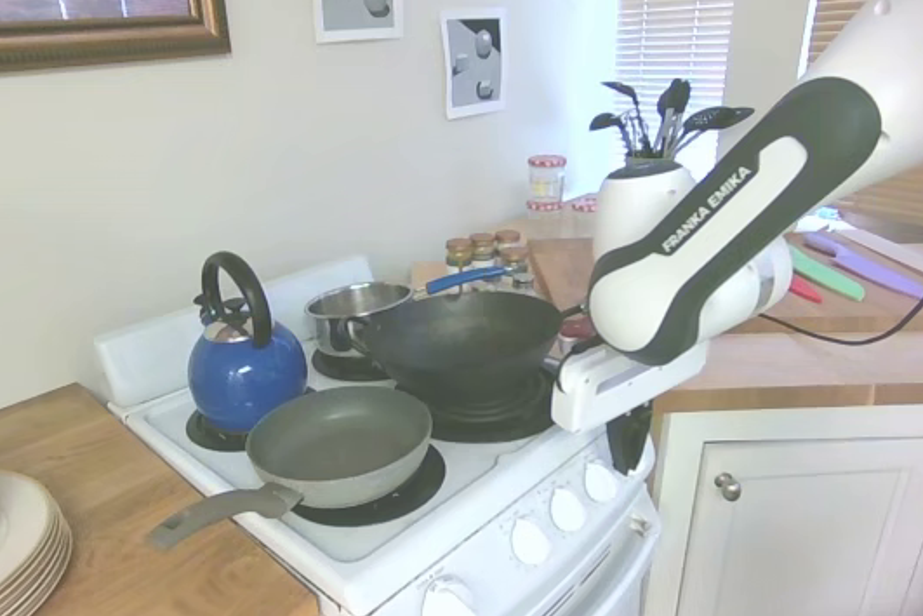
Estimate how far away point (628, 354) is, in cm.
54.8
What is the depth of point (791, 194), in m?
0.418
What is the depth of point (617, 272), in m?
0.532
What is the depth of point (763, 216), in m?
0.434
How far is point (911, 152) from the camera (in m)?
0.395
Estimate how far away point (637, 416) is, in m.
0.736
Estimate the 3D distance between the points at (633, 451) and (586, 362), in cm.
15.8
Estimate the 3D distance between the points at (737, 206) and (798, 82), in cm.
8.0
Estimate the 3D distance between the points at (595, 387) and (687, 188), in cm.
20.7
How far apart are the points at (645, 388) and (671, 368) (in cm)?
4.0
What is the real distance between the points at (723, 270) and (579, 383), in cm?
22.1
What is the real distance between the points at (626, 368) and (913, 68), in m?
0.371
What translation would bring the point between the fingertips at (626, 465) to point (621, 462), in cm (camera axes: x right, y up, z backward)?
-0.9, 0.6, 0.9
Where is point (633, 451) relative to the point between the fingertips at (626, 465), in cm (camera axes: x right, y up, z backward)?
-0.1, 2.0, 2.2
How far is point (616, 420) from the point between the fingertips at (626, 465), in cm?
7.5
